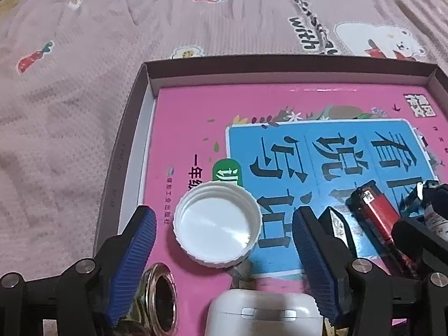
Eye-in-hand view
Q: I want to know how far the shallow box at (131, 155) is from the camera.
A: 185 mm
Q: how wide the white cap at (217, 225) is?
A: 50 mm
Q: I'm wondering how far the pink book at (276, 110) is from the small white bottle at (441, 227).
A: 157 mm
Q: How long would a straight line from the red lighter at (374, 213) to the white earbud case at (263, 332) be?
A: 99 mm
